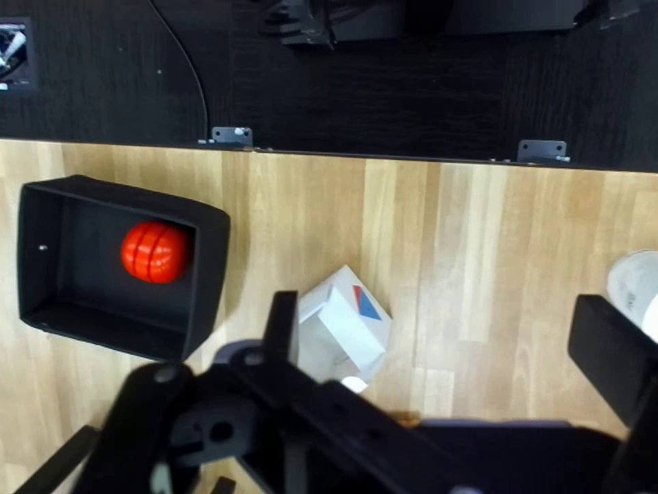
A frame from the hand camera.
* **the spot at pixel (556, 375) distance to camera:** 45.5 centimetres
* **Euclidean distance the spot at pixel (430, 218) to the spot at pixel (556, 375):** 18.6 centimetres
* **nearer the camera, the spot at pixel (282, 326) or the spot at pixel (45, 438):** the spot at pixel (282, 326)
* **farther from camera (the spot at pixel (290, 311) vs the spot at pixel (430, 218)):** the spot at pixel (430, 218)
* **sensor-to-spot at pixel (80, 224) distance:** 50.7 centimetres
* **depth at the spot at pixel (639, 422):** 8.6 centimetres
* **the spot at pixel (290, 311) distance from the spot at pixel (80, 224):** 43.9 centimetres
